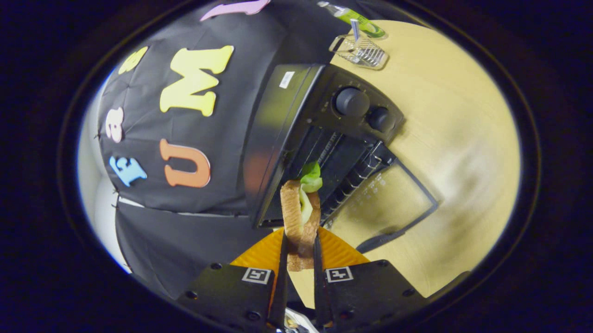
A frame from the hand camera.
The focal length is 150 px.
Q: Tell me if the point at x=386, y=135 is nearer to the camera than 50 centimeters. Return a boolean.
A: true
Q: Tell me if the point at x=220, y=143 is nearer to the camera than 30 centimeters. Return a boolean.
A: false
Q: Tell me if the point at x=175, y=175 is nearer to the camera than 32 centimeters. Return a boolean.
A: false
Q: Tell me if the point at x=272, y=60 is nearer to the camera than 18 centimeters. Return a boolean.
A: false
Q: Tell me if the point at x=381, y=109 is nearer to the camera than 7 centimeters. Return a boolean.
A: false
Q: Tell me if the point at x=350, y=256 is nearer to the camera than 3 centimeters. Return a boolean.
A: false
